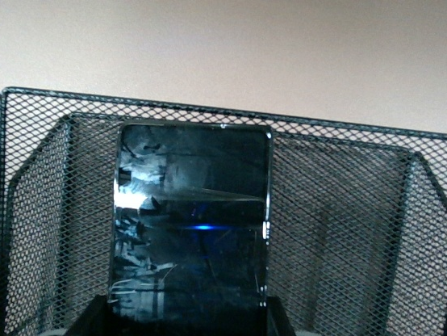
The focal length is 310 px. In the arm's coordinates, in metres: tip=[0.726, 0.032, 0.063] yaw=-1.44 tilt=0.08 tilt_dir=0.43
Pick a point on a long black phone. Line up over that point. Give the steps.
Long black phone: at (191, 226)
Where the gripper would land: (189, 308)
Offset right in the picture ≈ 0.003 m
Offset up in the picture ≈ 0.046 m
Picture right, in the arm's axes = (cos(yaw), sin(yaw)) = (cos(-1.44), sin(-1.44)) = (0.130, -0.991)
Picture up, in the arm's axes = (-sin(yaw), cos(yaw)) = (0.991, 0.130)
Move = offset right × picture right + offset up × picture up = 0.003 × (0.130, -0.991) + 0.046 × (0.991, 0.130) = (0.046, 0.003) m
Target = tip + move = (0.726, 0.032) + (0.046, 0.003) = (0.772, 0.035) m
Distance to move = √(0.046² + 0.003²) = 0.046 m
Lined up to begin with (within 0.02 m)? 0.046 ≥ 0.02, so no
